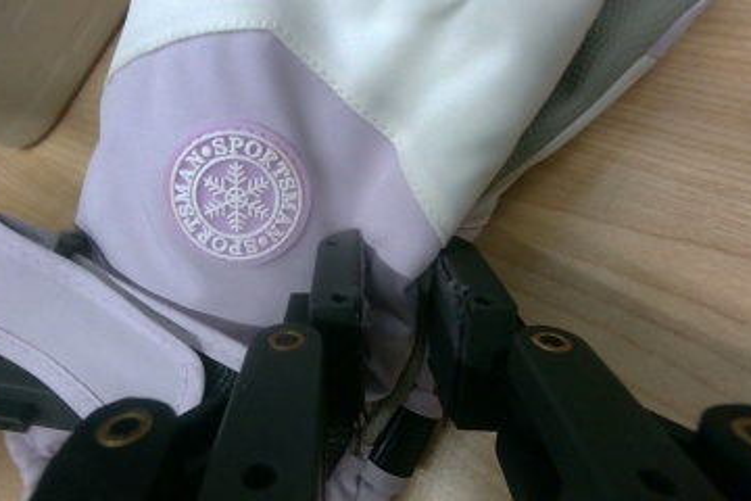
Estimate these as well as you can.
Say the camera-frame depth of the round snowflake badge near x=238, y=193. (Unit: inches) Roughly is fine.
4 inches
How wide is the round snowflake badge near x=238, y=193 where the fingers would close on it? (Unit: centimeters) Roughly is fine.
3 centimeters
